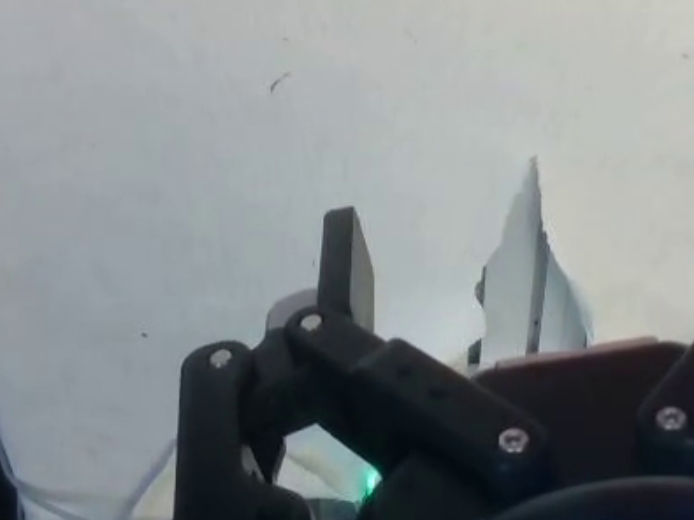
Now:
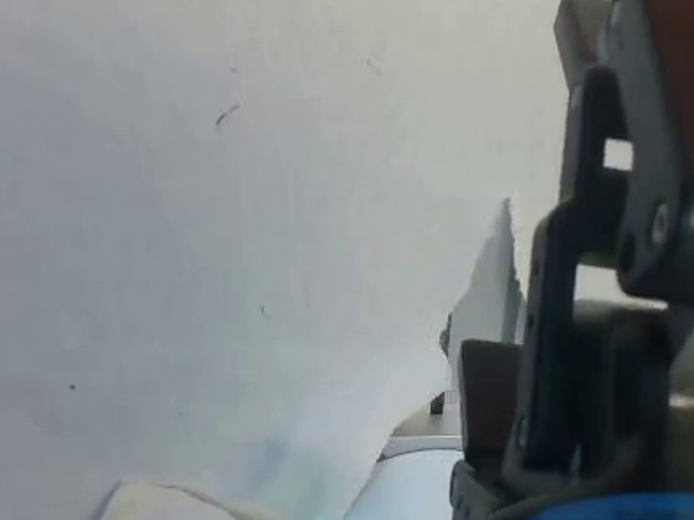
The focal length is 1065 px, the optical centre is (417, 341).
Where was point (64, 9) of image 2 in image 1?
out of view
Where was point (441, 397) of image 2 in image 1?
[478, 346]
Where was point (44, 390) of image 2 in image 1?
[119, 338]
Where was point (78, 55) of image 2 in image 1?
[150, 30]
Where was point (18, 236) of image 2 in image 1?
[97, 195]
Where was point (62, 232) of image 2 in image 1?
[135, 192]
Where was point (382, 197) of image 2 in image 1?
[420, 158]
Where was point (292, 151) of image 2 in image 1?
[339, 116]
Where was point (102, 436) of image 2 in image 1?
[170, 382]
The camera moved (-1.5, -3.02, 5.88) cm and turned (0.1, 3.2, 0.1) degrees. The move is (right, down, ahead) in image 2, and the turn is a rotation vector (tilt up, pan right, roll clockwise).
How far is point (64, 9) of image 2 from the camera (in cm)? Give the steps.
Match in image 1: out of view, so can't triangulate
Depth ≈ 49.9 cm
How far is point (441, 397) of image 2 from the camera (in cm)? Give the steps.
Match in image 1: (478, 346)
Lens distortion: small
Without the rotation = (478, 346) rotated by (-0.1, -3.2, -0.1) degrees = (418, 348)
Parallax in y = 348 − 397 = -49 px
Pixels from centre = 348 − 341 = 7 px
Depth = (focal length × move down − pixels from centre × move ahead) / parallax = (1065 × (-3.02) − 7 × 5.88) / (-49) = (-3216.3 − 41.16) / (-49) = -3257.46 / (-49) = 66.5 cm
